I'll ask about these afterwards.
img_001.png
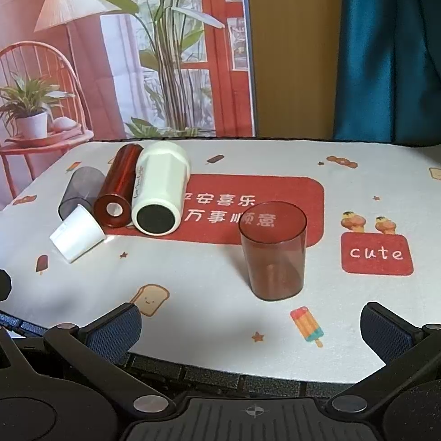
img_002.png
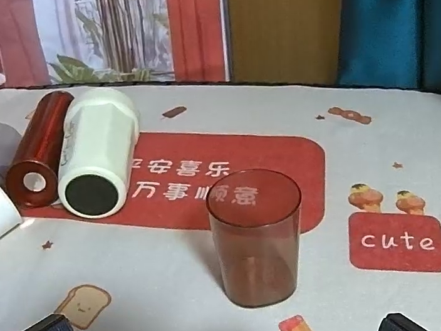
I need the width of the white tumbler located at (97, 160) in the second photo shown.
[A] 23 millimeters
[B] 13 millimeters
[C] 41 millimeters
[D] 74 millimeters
[D] 74 millimeters
